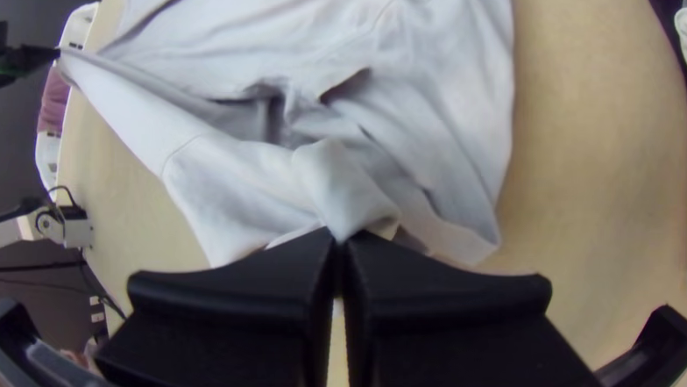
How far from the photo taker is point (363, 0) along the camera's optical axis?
181mm

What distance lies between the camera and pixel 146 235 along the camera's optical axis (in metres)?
0.325

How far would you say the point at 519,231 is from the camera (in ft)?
0.592

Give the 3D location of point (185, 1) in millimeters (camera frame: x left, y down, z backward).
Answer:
(189, -219, -265)

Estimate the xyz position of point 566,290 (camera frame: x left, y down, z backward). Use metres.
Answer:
(-0.161, 0.078, -0.167)

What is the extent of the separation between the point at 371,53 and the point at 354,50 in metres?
0.014

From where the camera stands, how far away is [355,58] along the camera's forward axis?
0.185 meters

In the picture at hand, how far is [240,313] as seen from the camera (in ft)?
0.126

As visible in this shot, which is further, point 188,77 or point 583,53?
point 188,77

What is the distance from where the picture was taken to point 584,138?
0.520 feet

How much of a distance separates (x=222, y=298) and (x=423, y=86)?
0.165m

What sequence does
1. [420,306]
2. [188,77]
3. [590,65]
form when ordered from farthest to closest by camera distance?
1. [188,77]
2. [590,65]
3. [420,306]

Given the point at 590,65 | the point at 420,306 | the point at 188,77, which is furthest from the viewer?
the point at 188,77

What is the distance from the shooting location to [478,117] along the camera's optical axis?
157 mm

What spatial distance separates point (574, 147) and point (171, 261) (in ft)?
1.323

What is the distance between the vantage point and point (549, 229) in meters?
0.172

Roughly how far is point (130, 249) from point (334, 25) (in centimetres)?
39.3

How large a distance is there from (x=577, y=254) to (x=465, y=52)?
16.1 cm

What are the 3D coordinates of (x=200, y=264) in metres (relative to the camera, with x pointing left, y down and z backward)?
(0.149, 0.079, -0.287)

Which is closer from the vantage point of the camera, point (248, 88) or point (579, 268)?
point (579, 268)

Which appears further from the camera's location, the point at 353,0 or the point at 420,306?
the point at 353,0

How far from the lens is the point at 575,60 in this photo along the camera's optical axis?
155mm

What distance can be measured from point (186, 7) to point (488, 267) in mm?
394
